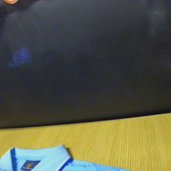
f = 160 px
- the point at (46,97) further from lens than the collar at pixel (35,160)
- yes
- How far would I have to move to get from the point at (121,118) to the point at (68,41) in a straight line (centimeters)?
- Somewhere around 22.3 centimeters.
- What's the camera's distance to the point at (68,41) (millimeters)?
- The depth is 279 millimeters.
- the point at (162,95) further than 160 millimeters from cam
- yes
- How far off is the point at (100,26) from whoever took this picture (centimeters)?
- The camera is 25.9 centimeters from the point at (100,26).
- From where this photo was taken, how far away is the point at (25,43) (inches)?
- Maybe 11.4 inches.
